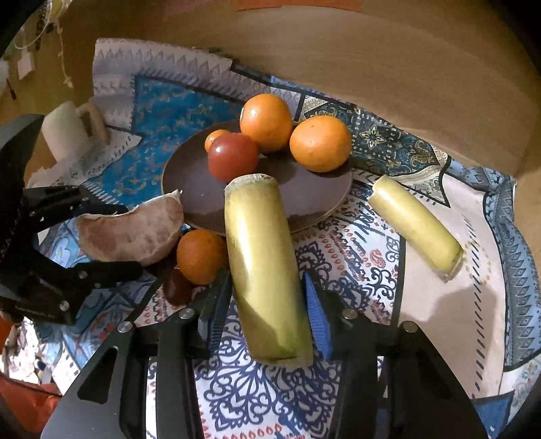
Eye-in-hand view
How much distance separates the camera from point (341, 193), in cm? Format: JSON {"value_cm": 16.9}
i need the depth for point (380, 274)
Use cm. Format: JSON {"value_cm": 14.0}
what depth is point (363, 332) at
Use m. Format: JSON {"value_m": 0.062}
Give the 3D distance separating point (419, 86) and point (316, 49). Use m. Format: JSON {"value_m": 0.155}
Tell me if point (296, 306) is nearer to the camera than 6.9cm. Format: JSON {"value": false}
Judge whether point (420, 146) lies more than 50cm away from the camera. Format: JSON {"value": false}
